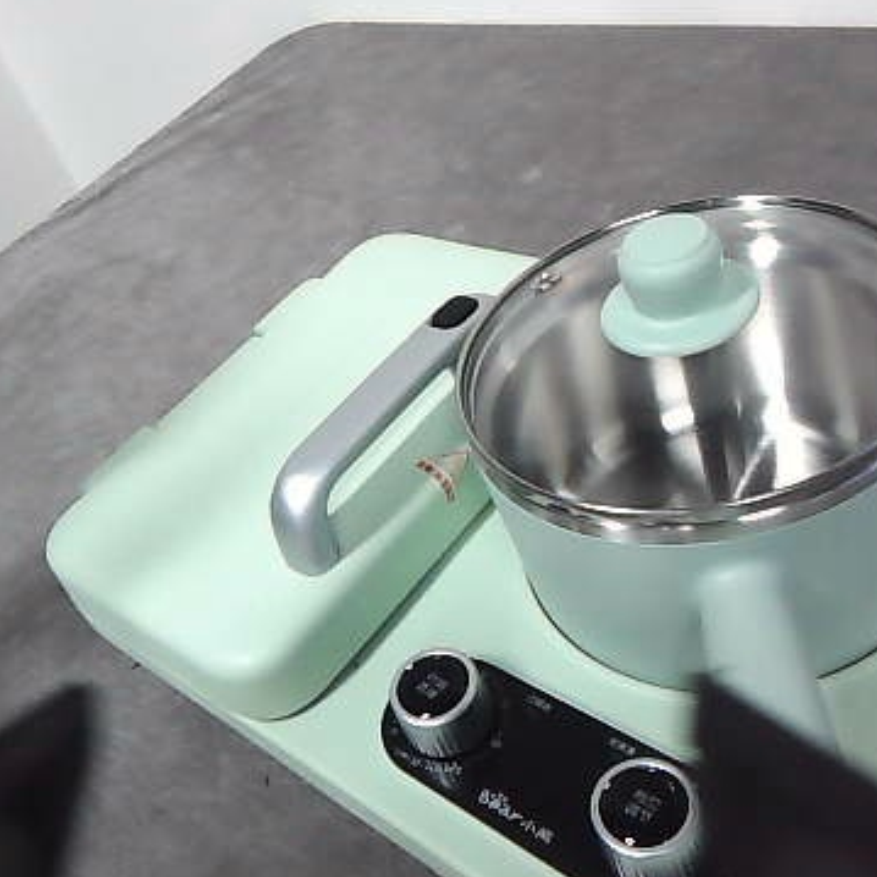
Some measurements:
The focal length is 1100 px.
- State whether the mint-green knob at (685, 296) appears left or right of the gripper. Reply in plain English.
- To center on the mint-green knob at (685, 296), the arm must translate right.
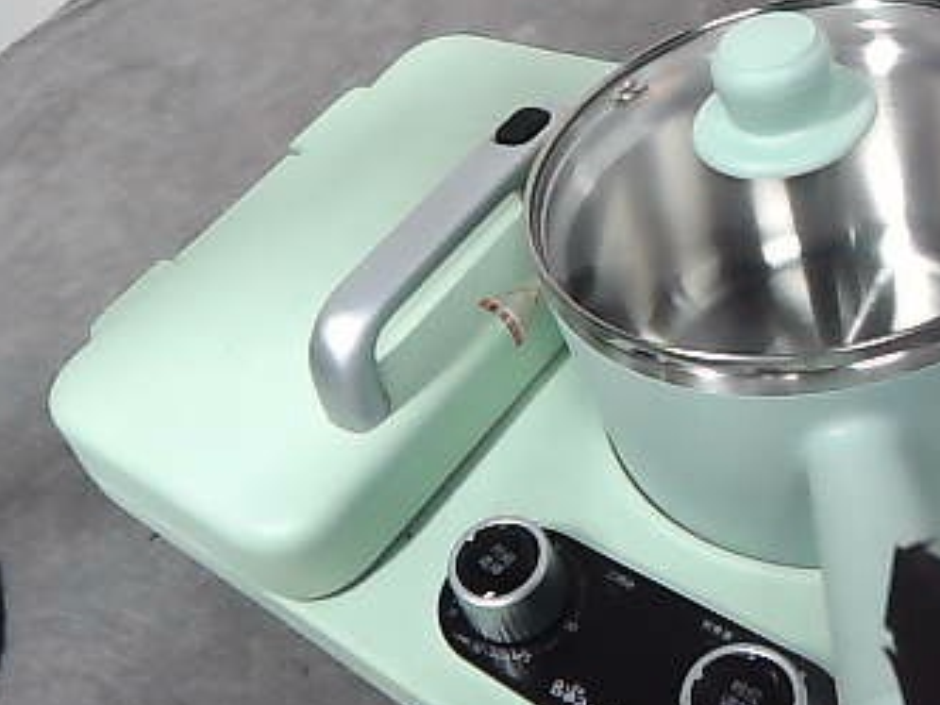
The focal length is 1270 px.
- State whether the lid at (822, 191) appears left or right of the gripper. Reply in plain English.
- To center on the lid at (822, 191), the arm must translate right.
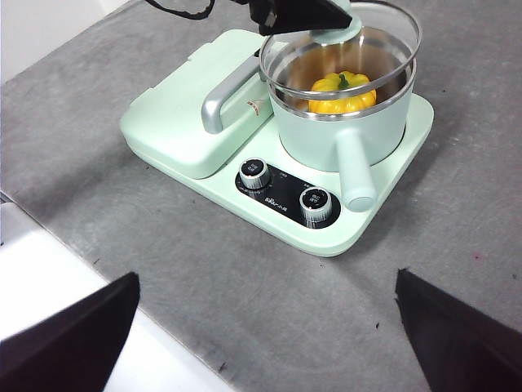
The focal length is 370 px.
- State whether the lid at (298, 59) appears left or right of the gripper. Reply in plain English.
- To center on the lid at (298, 59), the arm must translate right.
